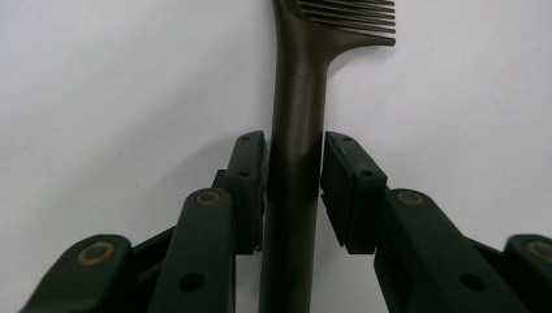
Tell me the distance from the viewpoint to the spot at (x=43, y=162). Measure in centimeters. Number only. 10.9
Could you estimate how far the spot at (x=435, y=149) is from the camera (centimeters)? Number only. 12.0
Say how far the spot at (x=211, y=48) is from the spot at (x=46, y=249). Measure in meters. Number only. 0.103
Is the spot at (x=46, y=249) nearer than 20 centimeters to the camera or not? Yes
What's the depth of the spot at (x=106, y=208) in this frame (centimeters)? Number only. 11.1
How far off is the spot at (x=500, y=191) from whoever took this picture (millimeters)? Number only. 124
